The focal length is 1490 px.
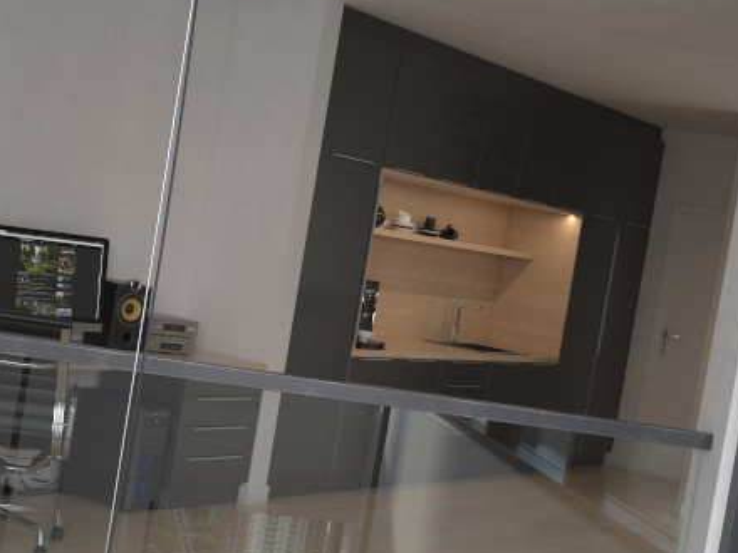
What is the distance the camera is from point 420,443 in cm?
434

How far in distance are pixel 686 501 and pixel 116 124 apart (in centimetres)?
405

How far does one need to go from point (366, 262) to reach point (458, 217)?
2.02 m

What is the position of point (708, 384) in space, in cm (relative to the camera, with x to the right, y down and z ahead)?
(106, 34, 459)

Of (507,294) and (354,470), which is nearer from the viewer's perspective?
(354,470)

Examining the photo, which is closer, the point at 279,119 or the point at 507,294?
the point at 279,119

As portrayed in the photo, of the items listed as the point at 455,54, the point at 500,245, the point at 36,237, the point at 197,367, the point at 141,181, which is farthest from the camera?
the point at 500,245

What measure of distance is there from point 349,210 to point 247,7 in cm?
122

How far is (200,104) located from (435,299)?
9.27ft

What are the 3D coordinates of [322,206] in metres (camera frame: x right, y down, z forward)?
(-0.24, -0.37, 8.06)

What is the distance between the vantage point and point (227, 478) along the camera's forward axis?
4.25 m

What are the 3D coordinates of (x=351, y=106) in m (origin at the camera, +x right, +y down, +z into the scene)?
(-0.09, -0.92, 8.14)

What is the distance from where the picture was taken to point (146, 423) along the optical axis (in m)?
4.20

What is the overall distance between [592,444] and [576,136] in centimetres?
613

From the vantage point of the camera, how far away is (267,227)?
7.93m

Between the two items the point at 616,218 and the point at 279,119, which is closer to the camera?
the point at 279,119

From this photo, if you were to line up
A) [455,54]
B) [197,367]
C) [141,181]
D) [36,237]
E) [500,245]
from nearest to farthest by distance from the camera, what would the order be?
[197,367] → [36,237] → [141,181] → [455,54] → [500,245]

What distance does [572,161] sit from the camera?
34.0ft

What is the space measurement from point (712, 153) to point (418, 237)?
10.1 feet

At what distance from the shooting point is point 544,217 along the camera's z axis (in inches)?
425

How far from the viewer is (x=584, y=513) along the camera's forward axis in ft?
14.6

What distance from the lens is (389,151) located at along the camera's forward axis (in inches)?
335

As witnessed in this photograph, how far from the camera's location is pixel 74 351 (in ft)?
13.6
